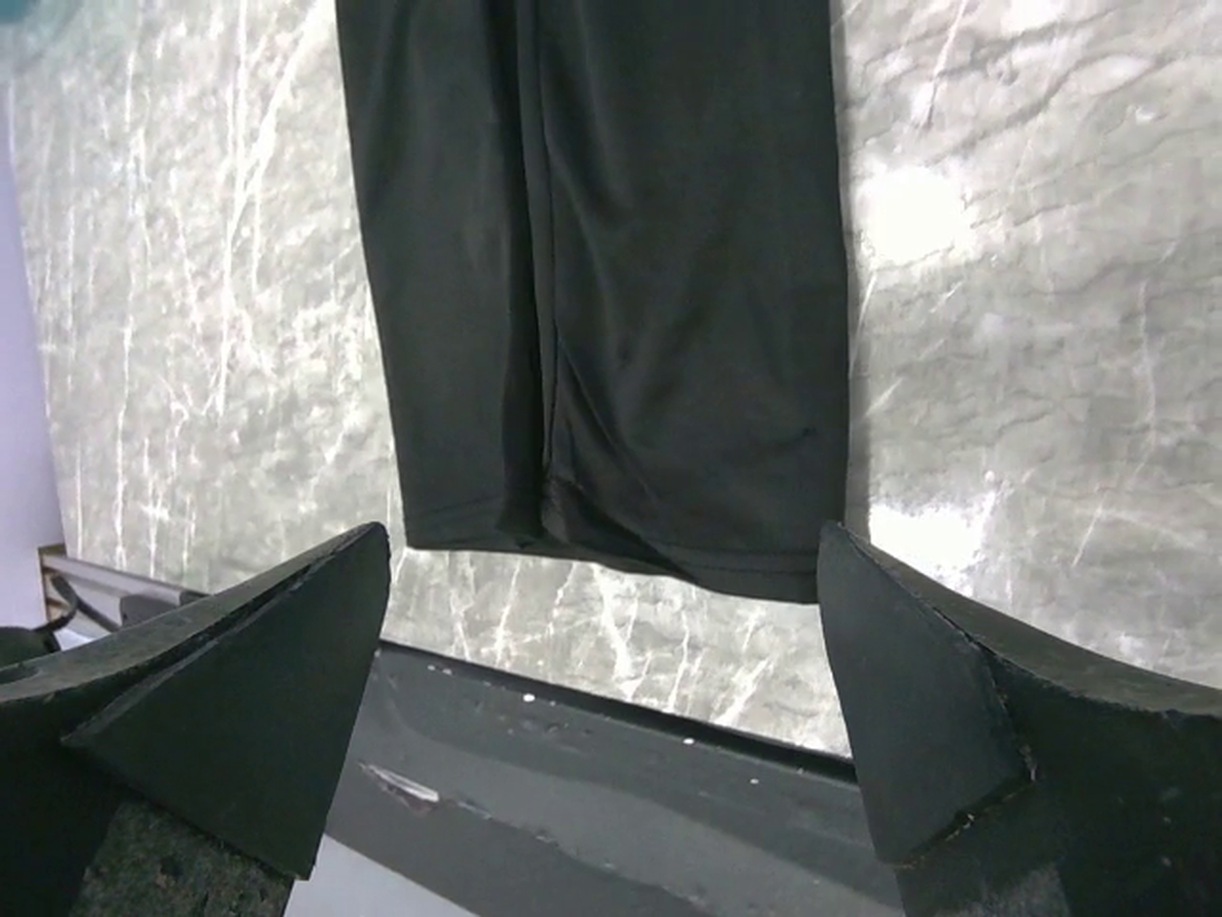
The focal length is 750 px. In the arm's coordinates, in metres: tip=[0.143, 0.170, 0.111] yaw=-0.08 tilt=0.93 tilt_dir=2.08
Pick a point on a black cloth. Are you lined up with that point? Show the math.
Black cloth: at (600, 180)
Going straight down, the gripper lands at: (804, 479)
Offset right in the image: about -0.079 m
Offset up in the image: about 0.096 m
Image right, in the arm's axes = (cos(yaw), sin(yaw)) = (cos(-0.08), sin(-0.08)) = (0.997, -0.080)
Image up, in the arm's axes = (-sin(yaw), cos(yaw)) = (0.080, 0.997)
Move = offset right * image right + offset up * image up = -0.079 * (0.997, -0.080) + 0.096 * (0.080, 0.997) = (-0.071, 0.102) m
Target = tip + move = (0.143, 0.170) + (-0.071, 0.102) = (0.072, 0.272) m
Length of the move = sqrt((-0.071)^2 + 0.102^2) = 0.124 m
Lined up (within 0.02 m)? 0.124 >= 0.02, so no
